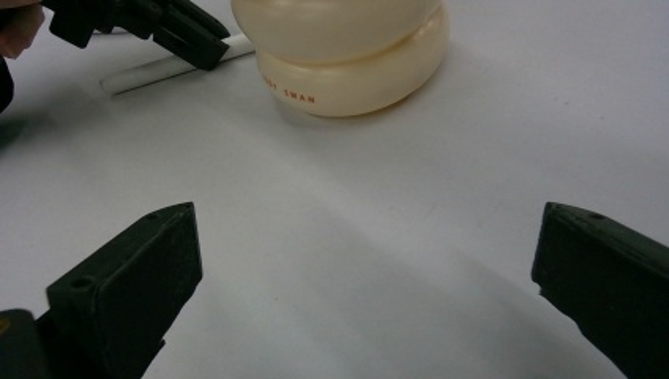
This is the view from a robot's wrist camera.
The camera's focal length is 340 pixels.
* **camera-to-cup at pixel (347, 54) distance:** 14 cm
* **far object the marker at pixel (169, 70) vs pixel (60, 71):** Pixel (60, 71)
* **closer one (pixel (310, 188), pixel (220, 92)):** Pixel (310, 188)
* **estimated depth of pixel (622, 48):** 17 cm
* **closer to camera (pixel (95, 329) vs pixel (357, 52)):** Pixel (95, 329)
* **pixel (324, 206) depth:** 15 cm
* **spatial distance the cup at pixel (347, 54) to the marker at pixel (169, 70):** 15 cm
